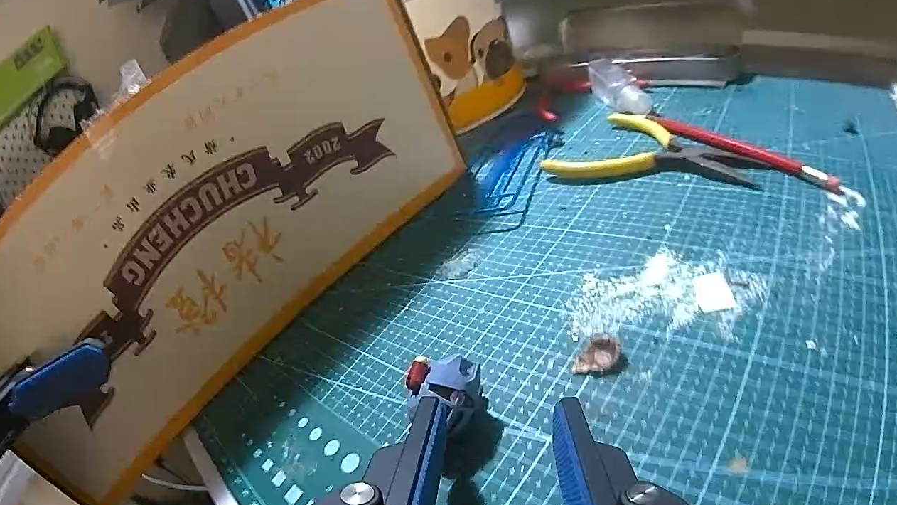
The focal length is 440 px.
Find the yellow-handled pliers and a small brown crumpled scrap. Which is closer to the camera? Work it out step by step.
Yellow-handled pliers: pixel (634, 163), depth ≈ 21.9 cm
Small brown crumpled scrap: pixel (598, 355), depth ≈ 14.4 cm
Depths: 14.4 < 21.9
Closer to the camera: small brown crumpled scrap
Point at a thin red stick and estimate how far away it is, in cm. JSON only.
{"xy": [748, 149], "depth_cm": 19.7}
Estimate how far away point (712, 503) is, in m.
0.096
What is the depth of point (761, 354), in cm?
12.1
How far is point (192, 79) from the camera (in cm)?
15.2
